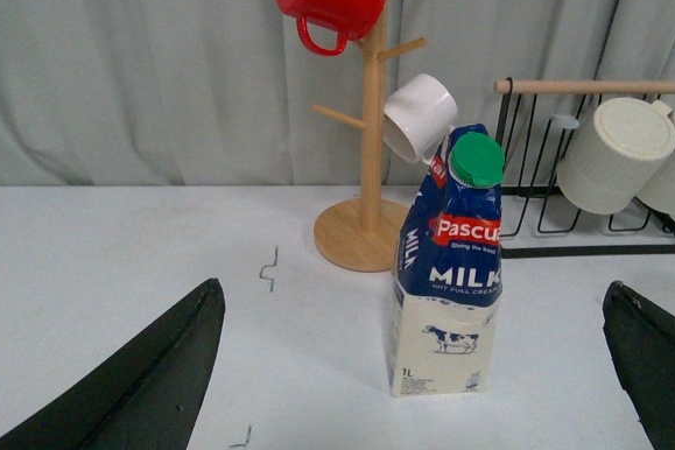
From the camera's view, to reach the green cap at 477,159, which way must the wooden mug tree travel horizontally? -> right
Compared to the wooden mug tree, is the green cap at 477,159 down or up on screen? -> up
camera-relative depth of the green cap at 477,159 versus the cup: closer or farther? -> closer
